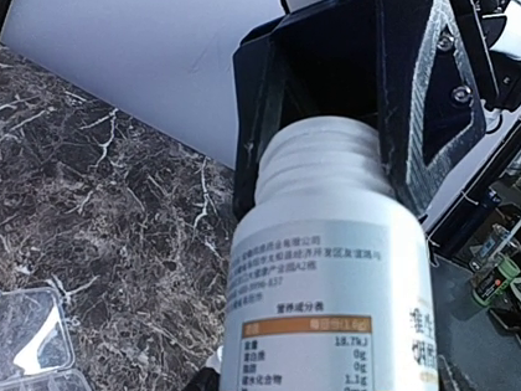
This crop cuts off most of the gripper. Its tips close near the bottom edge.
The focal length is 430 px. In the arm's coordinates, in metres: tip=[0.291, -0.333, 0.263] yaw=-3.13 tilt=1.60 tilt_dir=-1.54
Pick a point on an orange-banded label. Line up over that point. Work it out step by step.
Orange-banded label: at (329, 284)
Going straight down, the gripper lands at: (328, 387)
Offset right in the image ≈ -0.020 m
Offset up in the image ≈ -0.004 m
Image right, in the arm's axes = (cos(yaw), sin(yaw)) = (cos(-3.13), sin(-3.13)) = (-1.000, -0.012)
Image up, in the arm's axes = (-sin(yaw), cos(yaw)) = (0.012, -1.000)
Move = offset right × image right + offset up × image up = -0.020 × (-1.000, -0.012) + (-0.004) × (0.012, -1.000) = (0.020, 0.004) m
Target = tip + move = (0.291, -0.333) + (0.020, 0.004) = (0.311, -0.329) m
Length of the move = √(0.020² + 0.004²) = 0.02040 m
Lined up before the move (within 0.02 m)? 0.02040 ≥ 0.02, so no
